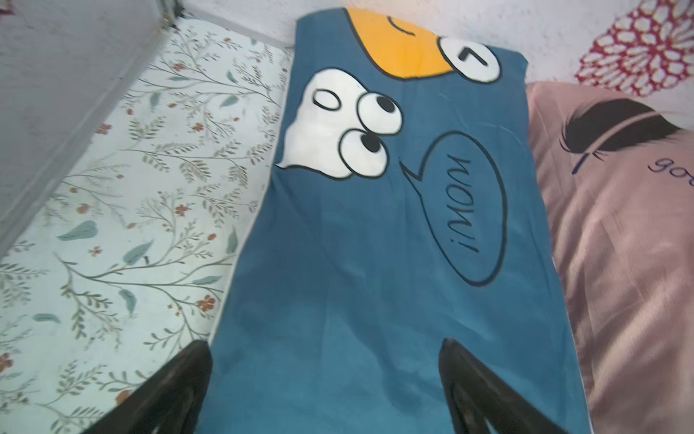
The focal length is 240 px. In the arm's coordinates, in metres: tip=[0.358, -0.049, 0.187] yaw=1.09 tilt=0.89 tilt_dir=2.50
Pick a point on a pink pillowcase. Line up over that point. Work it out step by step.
Pink pillowcase: pixel (613, 157)
Spot straight below the gripper: (311, 339)
Gap right in the image ≈ 0.366 m
Gap up in the image ≈ 0.189 m
Image right, in the arm's axes = (cos(yaw), sin(yaw)) = (cos(1.09), sin(1.09)) = (0.462, 0.887)
Image up, in the arm's axes = (-sin(yaw), cos(yaw)) = (-0.887, 0.462)
Move = gap right × image right + gap up × image up = 0.366 × (0.462, 0.887) + 0.189 × (-0.887, 0.462) = (0.001, 0.412) m
Goal = tip + move = (0.358, -0.049) + (0.001, 0.412) = (0.359, 0.363) m
Length of the move = √(0.001² + 0.412²) = 0.412 m
Lined up before the move (within 0.02 m)? 0.412 ≥ 0.02, so no
